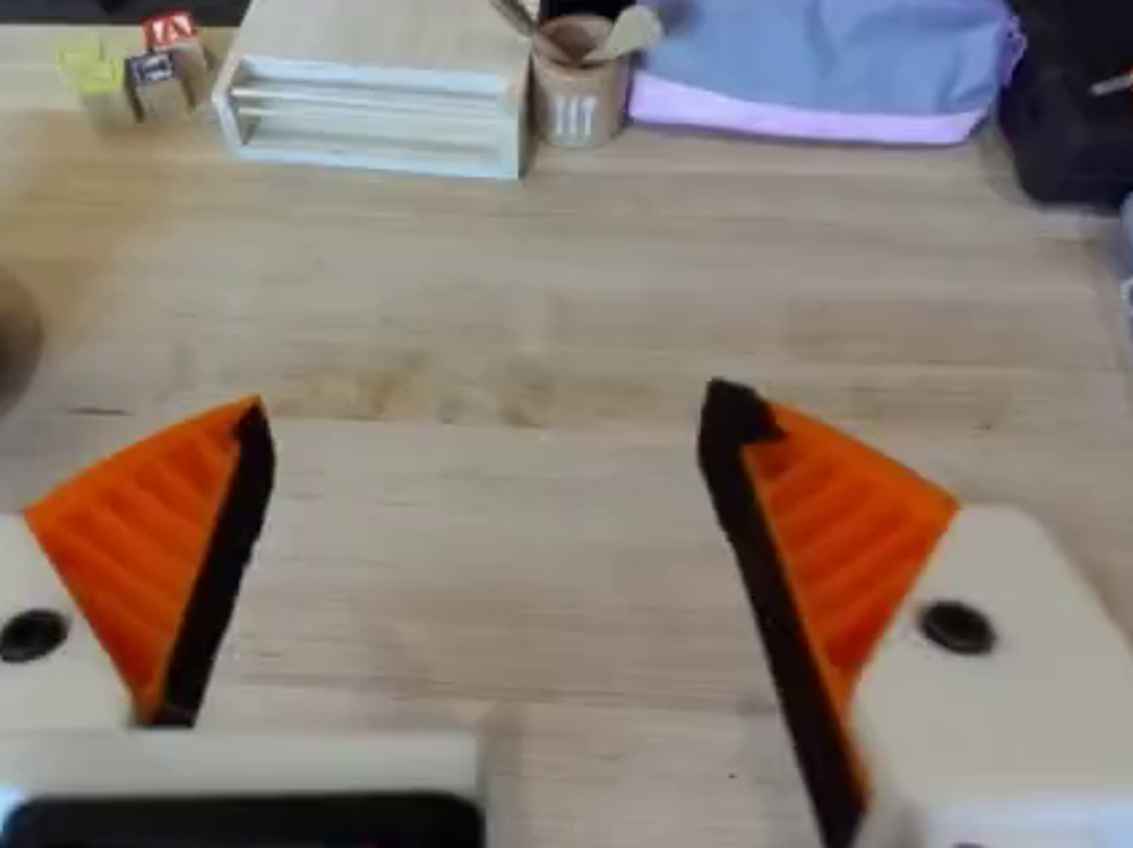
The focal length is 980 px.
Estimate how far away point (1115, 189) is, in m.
0.579
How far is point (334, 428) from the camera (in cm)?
53.0
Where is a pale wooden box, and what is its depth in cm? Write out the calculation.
Pixel: (374, 73)
Opposite edges: (223, 64), (526, 89)
Span in the image = sqrt((526 - 223)**2 + (89 - 64)**2) = 304 px
Actual span ~ 19.0 cm
Depth = focal length * actual span / span in the image = 980 * 19.0 / 304 = 61.2 cm
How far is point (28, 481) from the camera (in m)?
0.519
